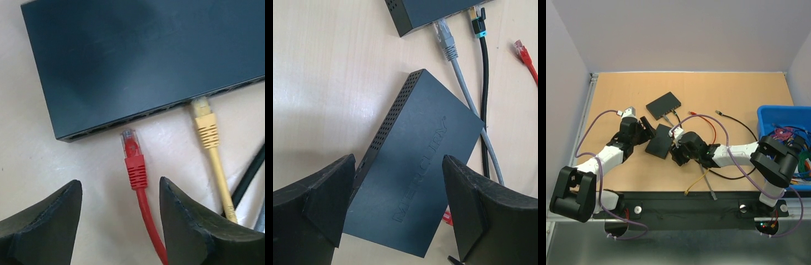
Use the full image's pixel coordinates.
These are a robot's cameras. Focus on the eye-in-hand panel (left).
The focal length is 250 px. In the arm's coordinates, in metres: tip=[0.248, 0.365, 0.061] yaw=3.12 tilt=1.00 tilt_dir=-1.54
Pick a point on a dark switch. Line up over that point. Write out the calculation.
Dark switch: pixel (152, 56)
Where the gripper would land: (125, 184)
Gap right in the picture: about 0.021 m
Gap up in the picture: about 0.082 m
Picture right, in the arm's axes = (cos(yaw), sin(yaw)) = (cos(3.12), sin(3.12)) = (-1.000, 0.022)
Picture up, in the arm's axes = (-sin(yaw), cos(yaw)) = (-0.022, -1.000)
Move = gap right * picture right + gap up * picture up = 0.021 * (-1.000, 0.022) + 0.082 * (-0.022, -1.000) = (-0.023, -0.082) m
Target = tip + move = (0.248, 0.365) + (-0.023, -0.082) = (0.225, 0.283) m
Distance to move = sqrt((-0.023)^2 + (-0.082)^2) = 0.085 m
Lined up before moving (within 0.02 m)? 0.085 >= 0.02, so no
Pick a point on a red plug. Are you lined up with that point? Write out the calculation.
Red plug: pixel (133, 157)
Where the gripper would land: (125, 184)
Gap right in the picture: about 0.007 m
Gap up in the picture: about 0.018 m
Picture right, in the arm's axes = (cos(yaw), sin(yaw)) = (cos(3.12), sin(3.12)) = (-1.000, 0.022)
Picture up, in the arm's axes = (-sin(yaw), cos(yaw)) = (-0.022, -1.000)
Move = gap right * picture right + gap up * picture up = 0.007 * (-1.000, 0.022) + 0.018 * (-0.022, -1.000) = (-0.007, -0.018) m
Target = tip + move = (0.248, 0.365) + (-0.007, -0.018) = (0.241, 0.347) m
Distance to move = sqrt((-0.007)^2 + (-0.018)^2) = 0.019 m
Lined up (within 0.02 m)? 0.019 < 0.02, so yes
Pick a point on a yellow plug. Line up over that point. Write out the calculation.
Yellow plug: pixel (203, 115)
Where the gripper would land: (125, 184)
Gap right in the picture: about 0.055 m
Gap up in the picture: about 0.046 m
Picture right, in the arm's axes = (cos(yaw), sin(yaw)) = (cos(3.12), sin(3.12)) = (-1.000, 0.022)
Picture up, in the arm's axes = (-sin(yaw), cos(yaw)) = (-0.022, -1.000)
Move = gap right * picture right + gap up * picture up = 0.055 * (-1.000, 0.022) + 0.046 * (-0.022, -1.000) = (-0.056, -0.045) m
Target = tip + move = (0.248, 0.365) + (-0.056, -0.045) = (0.192, 0.320) m
Distance to move = sqrt((-0.056)^2 + (-0.045)^2) = 0.072 m
Lined up before moving (within 0.02 m)? 0.072 >= 0.02, so no
